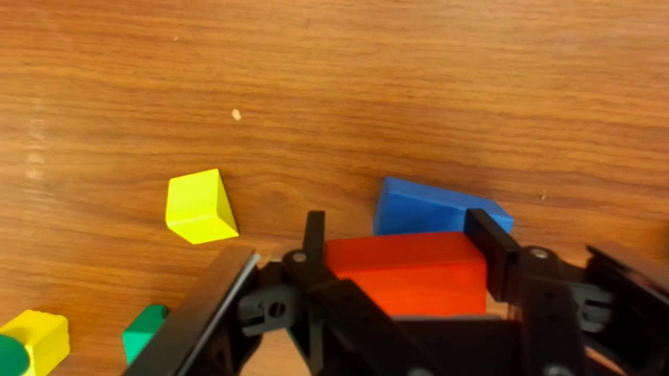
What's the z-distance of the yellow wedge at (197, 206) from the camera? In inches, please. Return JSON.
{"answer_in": 8}

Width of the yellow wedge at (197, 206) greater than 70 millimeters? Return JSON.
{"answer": false}

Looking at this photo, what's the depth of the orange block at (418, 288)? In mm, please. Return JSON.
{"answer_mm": 147}

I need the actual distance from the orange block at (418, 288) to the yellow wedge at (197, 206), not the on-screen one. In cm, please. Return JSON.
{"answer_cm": 12}

